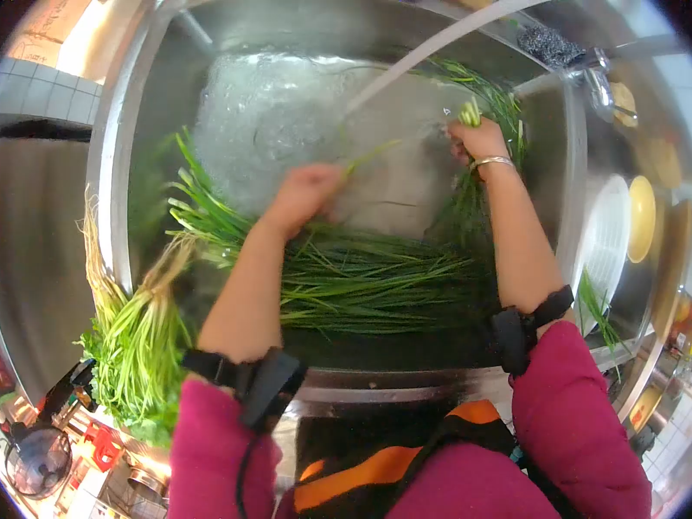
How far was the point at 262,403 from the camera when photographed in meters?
0.172

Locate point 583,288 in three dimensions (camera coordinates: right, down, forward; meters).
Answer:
(0.533, 0.055, 0.415)

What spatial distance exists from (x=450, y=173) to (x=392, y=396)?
1.064ft

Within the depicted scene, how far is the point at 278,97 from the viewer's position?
0.953ft

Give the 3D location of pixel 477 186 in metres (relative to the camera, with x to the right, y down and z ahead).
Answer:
(0.184, -0.106, 0.332)

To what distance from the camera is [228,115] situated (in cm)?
28.9

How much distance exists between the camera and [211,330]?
8.52 inches

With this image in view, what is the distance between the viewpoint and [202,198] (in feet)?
1.019

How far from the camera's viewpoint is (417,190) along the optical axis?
1.228 ft

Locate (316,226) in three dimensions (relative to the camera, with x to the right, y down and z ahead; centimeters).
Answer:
(-3.8, -4.3, 34.2)

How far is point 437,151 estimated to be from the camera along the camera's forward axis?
35.1 cm

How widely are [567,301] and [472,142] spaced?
9.02 inches

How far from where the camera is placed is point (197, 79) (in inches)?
10.56

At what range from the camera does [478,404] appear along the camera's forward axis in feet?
0.754
